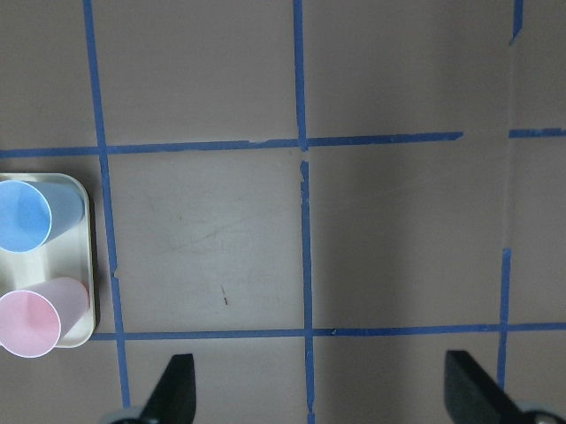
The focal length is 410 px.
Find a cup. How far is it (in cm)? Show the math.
Location: (40, 313)
Edges: (34, 285), (52, 348)
Apparent size = sqrt((52 - 34)^2 + (348 - 285)^2) = 66 px
True size: about 7.1 cm
Depth = focal length * true size / apparent size = 410 * 7.1 / 66 = 44.1 cm
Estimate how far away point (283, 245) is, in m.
0.502
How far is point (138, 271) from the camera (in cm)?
51.4
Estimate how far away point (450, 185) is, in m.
0.484
